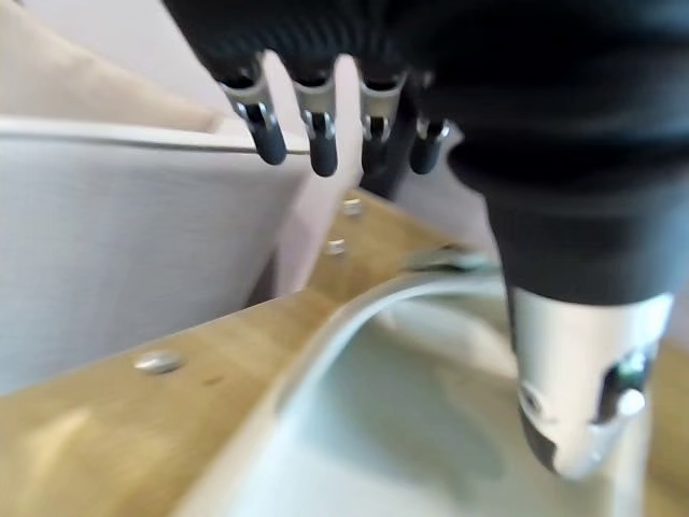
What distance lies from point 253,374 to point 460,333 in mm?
120

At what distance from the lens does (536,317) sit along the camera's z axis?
0.080m

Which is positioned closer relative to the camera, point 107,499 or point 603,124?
point 603,124

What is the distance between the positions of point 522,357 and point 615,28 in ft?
0.234

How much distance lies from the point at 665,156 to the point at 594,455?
8.1 cm

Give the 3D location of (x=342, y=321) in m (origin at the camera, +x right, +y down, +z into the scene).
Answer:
(-0.004, 0.018, 0.135)

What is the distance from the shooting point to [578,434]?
90mm

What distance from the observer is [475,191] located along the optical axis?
6.8cm

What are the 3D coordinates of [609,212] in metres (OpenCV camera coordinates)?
(0.042, -0.011, 0.056)

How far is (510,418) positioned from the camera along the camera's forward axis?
0.595 feet

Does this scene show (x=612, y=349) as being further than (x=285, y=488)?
No

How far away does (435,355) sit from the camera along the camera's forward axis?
203mm

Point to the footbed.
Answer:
(409, 431)

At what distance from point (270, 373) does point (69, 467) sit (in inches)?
3.41

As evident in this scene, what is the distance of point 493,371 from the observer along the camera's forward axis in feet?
0.655

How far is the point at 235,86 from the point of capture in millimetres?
122

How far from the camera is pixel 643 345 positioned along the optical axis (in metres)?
0.073

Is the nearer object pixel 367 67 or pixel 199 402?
pixel 367 67
